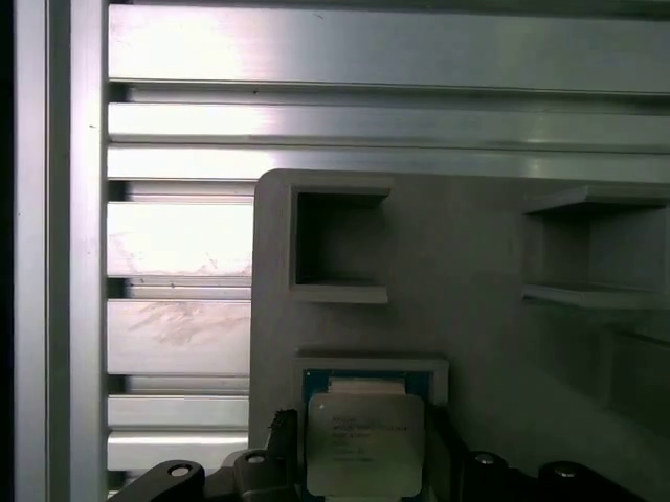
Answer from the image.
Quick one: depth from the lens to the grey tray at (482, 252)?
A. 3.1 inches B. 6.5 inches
B. 6.5 inches
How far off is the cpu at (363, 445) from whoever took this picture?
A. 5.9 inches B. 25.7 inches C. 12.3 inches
A. 5.9 inches
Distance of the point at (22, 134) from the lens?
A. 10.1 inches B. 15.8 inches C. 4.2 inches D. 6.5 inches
D. 6.5 inches
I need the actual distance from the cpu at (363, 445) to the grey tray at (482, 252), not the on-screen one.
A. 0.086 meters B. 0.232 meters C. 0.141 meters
A. 0.086 meters
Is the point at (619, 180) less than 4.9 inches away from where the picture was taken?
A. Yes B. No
B. No
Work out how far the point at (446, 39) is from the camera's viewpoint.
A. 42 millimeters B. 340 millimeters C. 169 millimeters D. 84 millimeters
C. 169 millimeters
